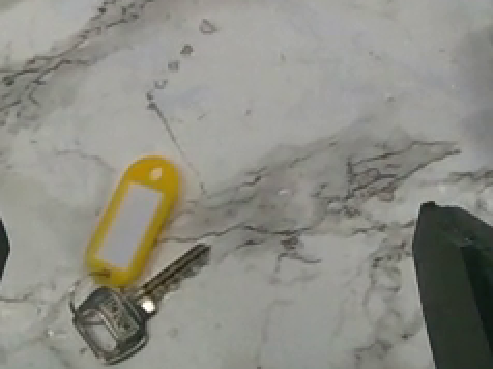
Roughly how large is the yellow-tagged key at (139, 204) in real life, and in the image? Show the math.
Actual size ≈ 4.7 cm
Opposite edges: (104, 279), (162, 158)
Apparent size = √((162 − 104)² + (279 − 158)²) = 134 px
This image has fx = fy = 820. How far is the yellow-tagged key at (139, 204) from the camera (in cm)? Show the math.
Depth = focal length × actual size / apparent size = 820 × 4.7 / 134 = 28.8 cm
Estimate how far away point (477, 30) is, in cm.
29.4
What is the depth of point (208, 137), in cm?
29.6
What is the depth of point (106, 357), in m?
0.28
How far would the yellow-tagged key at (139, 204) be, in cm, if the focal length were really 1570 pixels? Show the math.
Depth = focal length × actual size / apparent size = 1570 × 4.7 / 134 = 55.1 cm
